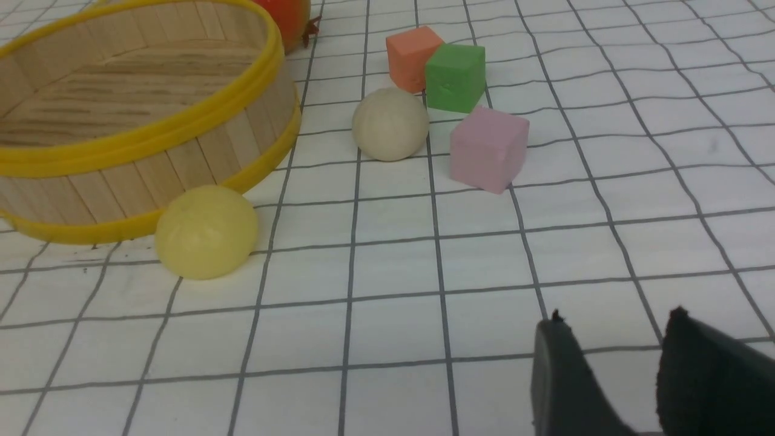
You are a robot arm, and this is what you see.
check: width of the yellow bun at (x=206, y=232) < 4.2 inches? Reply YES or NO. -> YES.
